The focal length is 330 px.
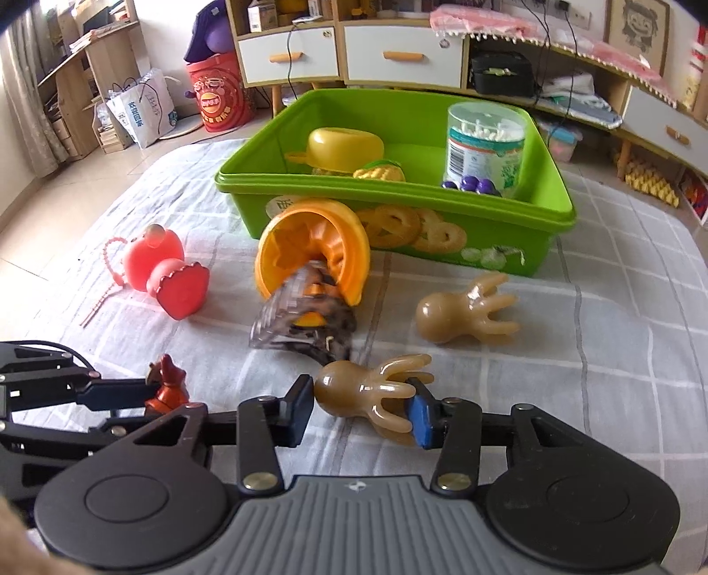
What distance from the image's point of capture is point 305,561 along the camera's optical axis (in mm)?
38

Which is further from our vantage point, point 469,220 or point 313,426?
point 469,220

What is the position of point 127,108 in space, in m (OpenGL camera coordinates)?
(-1.069, 0.932, -1.042)

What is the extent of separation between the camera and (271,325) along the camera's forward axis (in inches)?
6.59

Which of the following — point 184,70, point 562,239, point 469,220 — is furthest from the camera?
point 184,70

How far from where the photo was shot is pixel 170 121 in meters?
1.238

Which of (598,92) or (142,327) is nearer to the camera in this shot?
(142,327)

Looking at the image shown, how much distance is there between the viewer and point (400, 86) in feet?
2.828

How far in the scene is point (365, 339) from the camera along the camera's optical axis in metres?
0.197

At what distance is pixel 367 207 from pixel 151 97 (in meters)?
1.585

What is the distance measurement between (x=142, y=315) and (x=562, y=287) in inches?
12.62

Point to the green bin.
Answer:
[549, 208]

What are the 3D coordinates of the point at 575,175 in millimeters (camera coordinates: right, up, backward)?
(265, 160, -311)

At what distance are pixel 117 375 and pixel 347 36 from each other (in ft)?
3.445

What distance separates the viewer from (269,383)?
18.6 cm

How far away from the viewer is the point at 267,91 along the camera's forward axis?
3.595 feet

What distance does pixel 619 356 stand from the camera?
0.173m

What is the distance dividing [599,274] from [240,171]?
30.2cm
